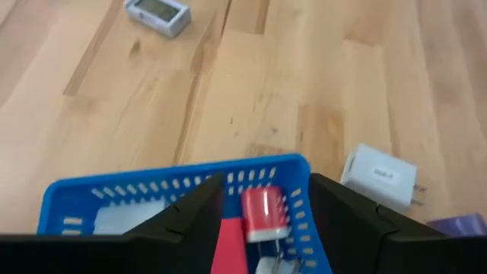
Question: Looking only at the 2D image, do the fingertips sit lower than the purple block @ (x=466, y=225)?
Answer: no

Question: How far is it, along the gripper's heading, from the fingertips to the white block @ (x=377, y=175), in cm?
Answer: 6.7 centimetres

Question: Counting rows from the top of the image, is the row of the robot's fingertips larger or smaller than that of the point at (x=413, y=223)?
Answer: smaller

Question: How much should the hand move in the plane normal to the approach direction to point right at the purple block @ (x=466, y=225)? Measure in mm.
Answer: right: 142 millimetres, down: 59 millimetres

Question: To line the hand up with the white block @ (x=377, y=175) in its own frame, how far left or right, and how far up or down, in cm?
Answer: right: 8.9 centimetres, down: 3.3 centimetres

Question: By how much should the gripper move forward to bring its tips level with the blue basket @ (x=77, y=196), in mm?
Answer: 27 millimetres

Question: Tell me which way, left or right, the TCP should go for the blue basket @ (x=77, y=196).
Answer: left

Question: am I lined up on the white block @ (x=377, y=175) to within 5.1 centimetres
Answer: no

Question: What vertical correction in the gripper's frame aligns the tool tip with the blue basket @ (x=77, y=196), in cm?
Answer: down: 2.6 centimetres

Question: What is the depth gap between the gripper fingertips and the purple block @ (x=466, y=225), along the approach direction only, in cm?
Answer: 4.2 centimetres

